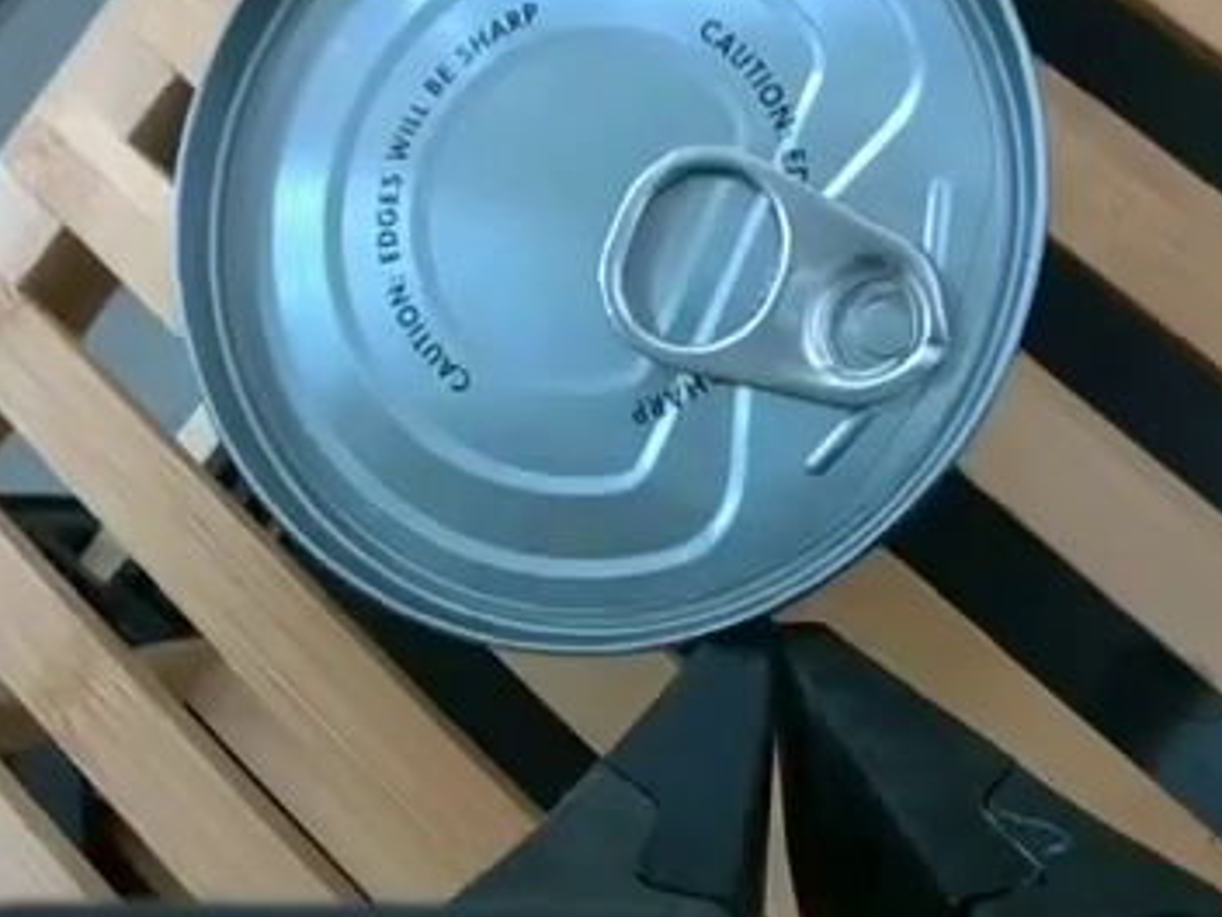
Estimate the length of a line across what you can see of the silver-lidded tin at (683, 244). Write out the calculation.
Real span ≈ 9.0 cm
Edges: (182, 244), (1039, 244)
Apparent span = 1039 - 182 = 857 px
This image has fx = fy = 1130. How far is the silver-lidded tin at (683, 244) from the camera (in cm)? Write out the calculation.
Depth = focal length × real span / apparent span = 1130 × 9.0 / 857 = 11.9 cm
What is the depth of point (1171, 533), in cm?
12.3
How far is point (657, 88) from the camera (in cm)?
11.3
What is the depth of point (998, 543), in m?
0.13
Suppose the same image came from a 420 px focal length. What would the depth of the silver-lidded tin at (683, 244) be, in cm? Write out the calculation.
Depth = focal length × real span / apparent span = 420 × 9.0 / 857 = 4.4 cm
